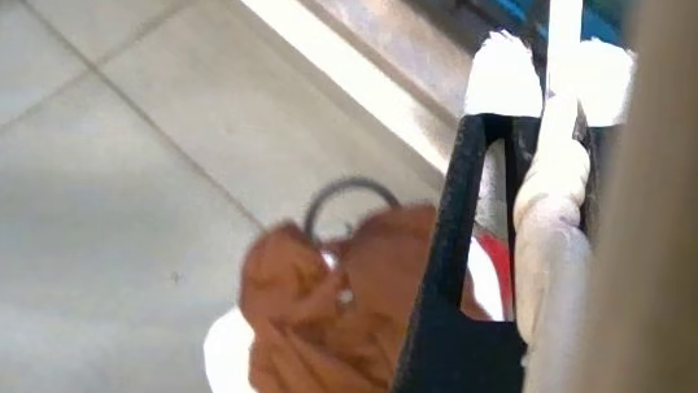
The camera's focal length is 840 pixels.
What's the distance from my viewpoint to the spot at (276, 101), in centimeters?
152.5
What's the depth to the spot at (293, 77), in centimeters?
154.5
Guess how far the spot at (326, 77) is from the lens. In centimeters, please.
147.4
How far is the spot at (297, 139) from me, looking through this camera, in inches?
58.8
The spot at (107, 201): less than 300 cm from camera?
Yes
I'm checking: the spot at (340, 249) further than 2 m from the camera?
No
